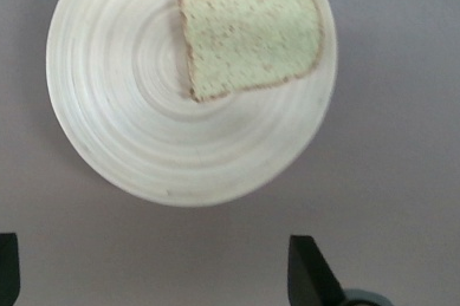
- Looking through the wrist camera, on which side of the gripper would you find the bread at (253, 36): right or left?
a) right
b) left
- a
- To make more packing room between the gripper and the bread at (253, 36), which direction should the bread at (253, 36) be pushed, as seen from the camera, left or right?
a) right
b) left
- a
